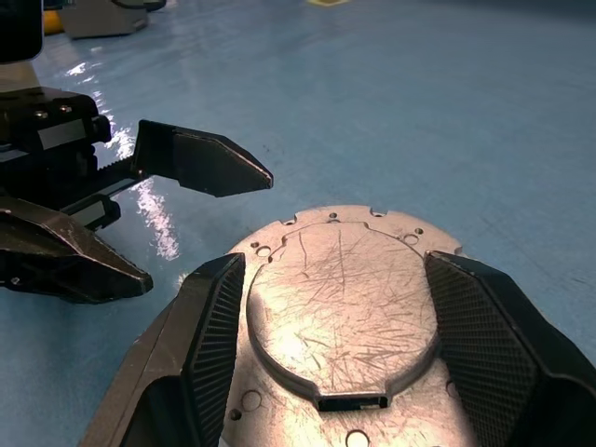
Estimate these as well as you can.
How far is the spot at pixel x=507, y=155 from where the picture was taken (meters)?
Answer: 0.23 meters
What distance is the spot at pixel x=542, y=301 from the camera at (meters)?
Answer: 0.15 meters
Between the spot at pixel x=252, y=418 and the spot at pixel x=532, y=341, what's closest to the camera?
Answer: the spot at pixel x=532, y=341
